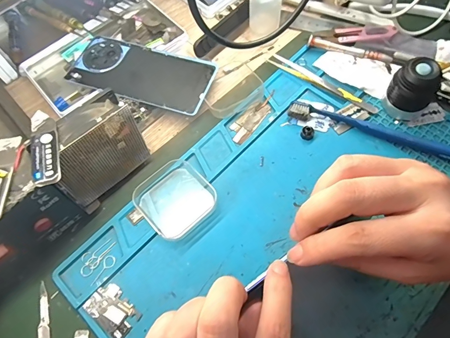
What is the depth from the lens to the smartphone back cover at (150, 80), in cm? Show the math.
Opposite edges: (76, 59), (208, 91)
Actual span across the view ≈ 15.1 cm
Span in pixels = √((208 − 76)² + (91 − 59)²) = 136 px
Focal length ≈ 340 px
Depth = focal length × actual span / span in pixels = 340 × 15.1 / 136 = 37.8 cm
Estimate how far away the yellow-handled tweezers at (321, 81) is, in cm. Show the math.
Opposite edges: (271, 55), (378, 109)
Actual span across the view ≈ 12.9 cm
Span in pixels = √((378 − 271)² + (109 − 55)²) = 120 px
Depth = focal length × actual span / span in pixels = 340 × 12.9 / 120 = 36.5 cm
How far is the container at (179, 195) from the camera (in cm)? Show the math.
Opposite edges: (149, 224), (203, 176)
Actual span across the view ≈ 6.7 cm
Span in pixels = √((203 − 149)² + (224 − 176)²) = 72 px
Depth = focal length × actual span / span in pixels = 340 × 6.7 / 72 = 31.6 cm
